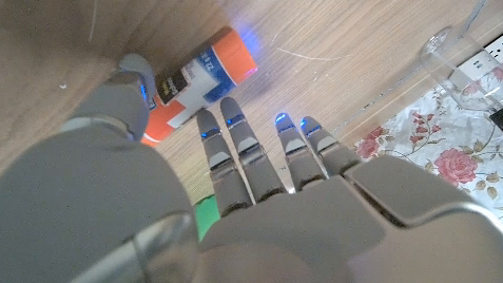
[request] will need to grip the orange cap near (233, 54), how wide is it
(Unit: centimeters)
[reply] 1.6
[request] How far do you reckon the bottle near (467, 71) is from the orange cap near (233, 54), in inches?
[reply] 13.2
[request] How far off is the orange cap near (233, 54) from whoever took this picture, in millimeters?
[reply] 137
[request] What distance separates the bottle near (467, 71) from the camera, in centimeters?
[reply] 31.2
